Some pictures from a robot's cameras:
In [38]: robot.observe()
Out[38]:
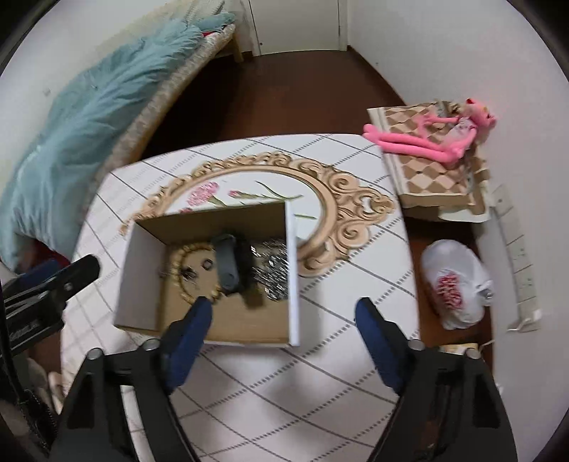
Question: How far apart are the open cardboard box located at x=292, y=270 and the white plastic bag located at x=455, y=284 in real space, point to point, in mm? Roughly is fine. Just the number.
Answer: 531

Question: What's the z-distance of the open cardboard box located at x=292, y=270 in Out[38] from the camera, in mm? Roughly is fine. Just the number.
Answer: 163

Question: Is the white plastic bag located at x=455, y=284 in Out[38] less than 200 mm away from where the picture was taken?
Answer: No

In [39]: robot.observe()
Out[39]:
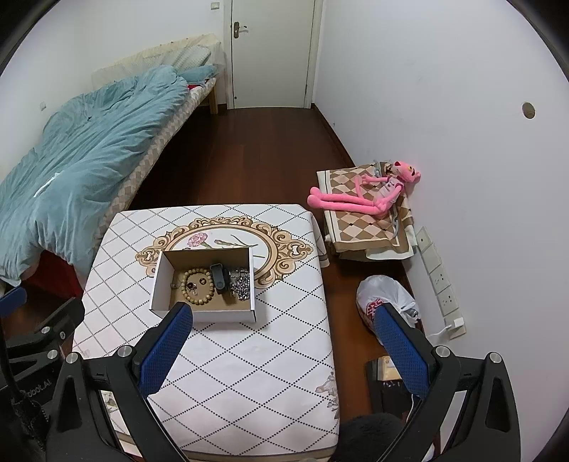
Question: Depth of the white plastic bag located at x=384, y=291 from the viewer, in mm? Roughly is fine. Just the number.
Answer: 758

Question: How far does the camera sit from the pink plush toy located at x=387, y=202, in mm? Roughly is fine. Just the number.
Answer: 754

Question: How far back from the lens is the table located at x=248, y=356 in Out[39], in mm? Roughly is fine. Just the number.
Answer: 343

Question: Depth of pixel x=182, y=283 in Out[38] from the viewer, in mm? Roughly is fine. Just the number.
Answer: 243

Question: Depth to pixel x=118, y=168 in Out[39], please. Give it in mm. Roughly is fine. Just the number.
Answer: 539

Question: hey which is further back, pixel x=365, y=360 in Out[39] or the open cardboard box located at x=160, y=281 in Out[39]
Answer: pixel x=365, y=360 in Out[39]

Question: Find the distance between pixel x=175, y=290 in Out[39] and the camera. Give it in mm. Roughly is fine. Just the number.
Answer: 402

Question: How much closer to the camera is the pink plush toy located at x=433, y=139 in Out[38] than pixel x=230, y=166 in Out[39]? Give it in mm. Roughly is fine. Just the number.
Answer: 821

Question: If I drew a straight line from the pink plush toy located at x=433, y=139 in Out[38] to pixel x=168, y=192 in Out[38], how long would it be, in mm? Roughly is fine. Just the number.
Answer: 825

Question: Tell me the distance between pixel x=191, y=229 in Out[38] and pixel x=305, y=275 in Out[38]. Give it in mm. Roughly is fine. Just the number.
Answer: 135

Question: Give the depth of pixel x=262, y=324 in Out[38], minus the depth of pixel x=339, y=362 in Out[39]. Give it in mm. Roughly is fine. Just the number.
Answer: -509

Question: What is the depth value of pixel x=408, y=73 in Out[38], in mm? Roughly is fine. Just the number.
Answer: 760

